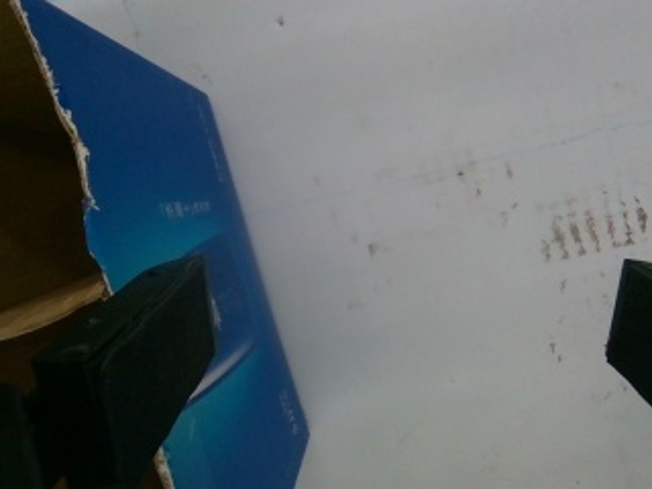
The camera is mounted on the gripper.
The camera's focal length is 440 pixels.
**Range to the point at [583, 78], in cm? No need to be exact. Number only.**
27

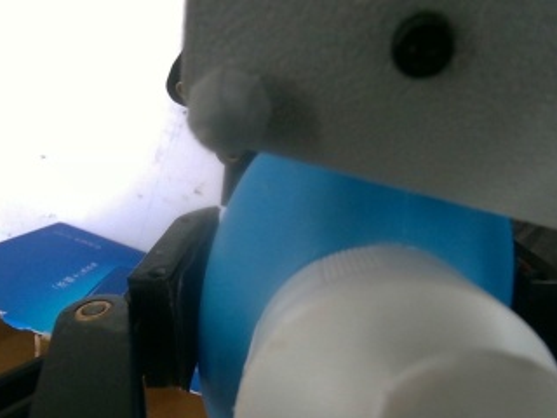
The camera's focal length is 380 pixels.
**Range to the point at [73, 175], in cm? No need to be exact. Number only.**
38

